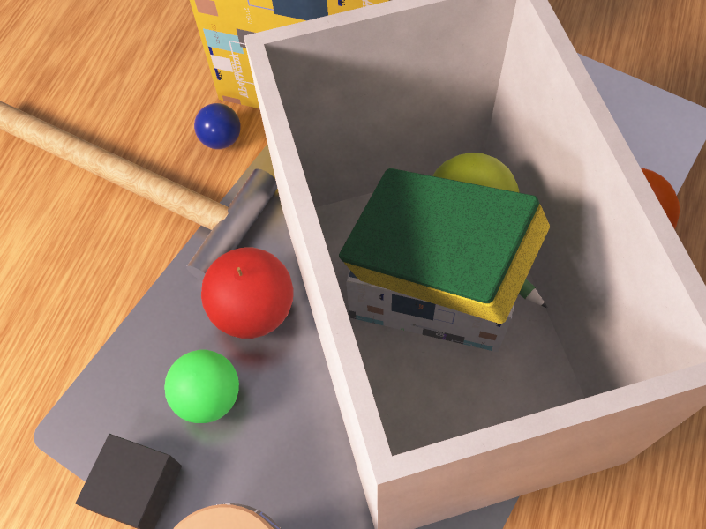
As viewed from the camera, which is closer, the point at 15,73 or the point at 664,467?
the point at 664,467

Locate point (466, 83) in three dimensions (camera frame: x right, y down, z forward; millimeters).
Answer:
(88, -141, 594)

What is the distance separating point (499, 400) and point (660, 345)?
0.579ft

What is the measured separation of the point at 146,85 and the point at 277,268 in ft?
0.937

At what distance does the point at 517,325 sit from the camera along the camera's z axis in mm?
635

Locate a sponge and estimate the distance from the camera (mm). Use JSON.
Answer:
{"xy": [446, 242], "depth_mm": 467}

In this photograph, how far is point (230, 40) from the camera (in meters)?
0.669

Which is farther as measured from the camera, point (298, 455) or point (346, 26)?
point (298, 455)

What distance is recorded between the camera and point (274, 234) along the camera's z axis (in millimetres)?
684

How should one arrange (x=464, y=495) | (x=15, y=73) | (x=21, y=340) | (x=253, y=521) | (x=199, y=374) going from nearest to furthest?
1. (x=253, y=521)
2. (x=464, y=495)
3. (x=199, y=374)
4. (x=21, y=340)
5. (x=15, y=73)

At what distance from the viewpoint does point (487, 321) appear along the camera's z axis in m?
0.575

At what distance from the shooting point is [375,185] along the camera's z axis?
27.10 inches

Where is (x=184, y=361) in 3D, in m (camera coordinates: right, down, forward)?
(-0.128, 0.074, 0.578)

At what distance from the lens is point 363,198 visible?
69.5 cm

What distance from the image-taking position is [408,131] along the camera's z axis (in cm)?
62.9

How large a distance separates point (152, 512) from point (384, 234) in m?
0.270

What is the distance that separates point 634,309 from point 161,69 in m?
0.527

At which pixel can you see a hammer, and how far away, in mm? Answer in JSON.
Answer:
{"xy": [153, 185], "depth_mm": 682}

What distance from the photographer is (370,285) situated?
57.6 centimetres
